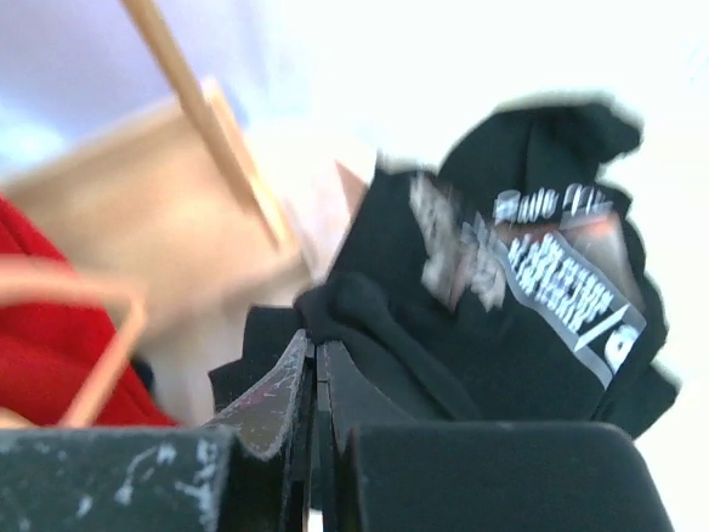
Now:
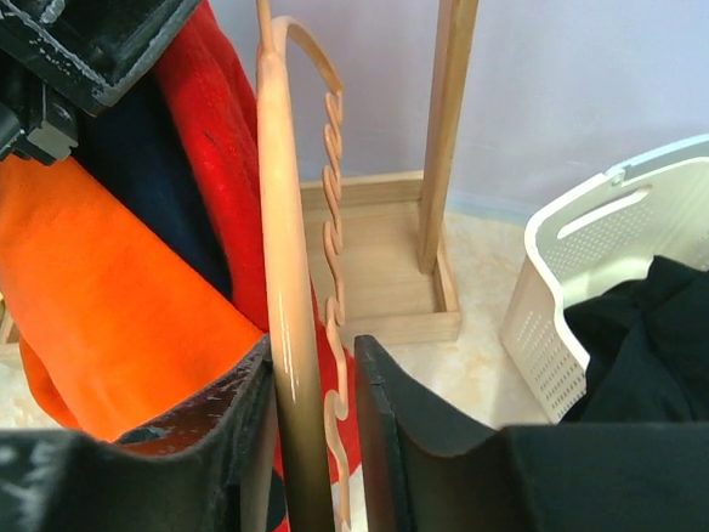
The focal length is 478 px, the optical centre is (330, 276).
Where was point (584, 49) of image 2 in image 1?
out of view
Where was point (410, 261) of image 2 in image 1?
[232, 206]
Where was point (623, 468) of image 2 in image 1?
on the gripper
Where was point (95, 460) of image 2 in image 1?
on the gripper
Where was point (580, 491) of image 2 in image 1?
on the gripper
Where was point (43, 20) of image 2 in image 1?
out of view
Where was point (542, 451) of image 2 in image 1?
on the gripper
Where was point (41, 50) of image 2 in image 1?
out of view
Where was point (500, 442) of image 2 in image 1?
on the gripper
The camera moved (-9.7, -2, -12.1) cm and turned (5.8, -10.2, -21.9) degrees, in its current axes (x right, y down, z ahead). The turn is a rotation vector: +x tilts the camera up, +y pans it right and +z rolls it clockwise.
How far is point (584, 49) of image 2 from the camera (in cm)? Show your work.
In image 1: out of view, so can't triangulate
Depth by eye ≈ 48.2 cm
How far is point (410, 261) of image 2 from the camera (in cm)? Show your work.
In image 1: (232, 206)
Lens distortion: small
Without the rotation = (232, 206) rotated by (-5.8, 10.2, 21.9) degrees = (340, 240)
Parallax in x = 340 − 410 = -70 px
Pixels from centre = 340 − 330 = 10 px
Depth = (focal length × move right − pixels from centre × move ahead) ÷ parallax = (478 × (-9.7) − 10 × (-12.1)) ÷ (-70) = (-4636.6 − (-121)) ÷ (-70) = -4515.6 ÷ (-70) = 64.5 cm
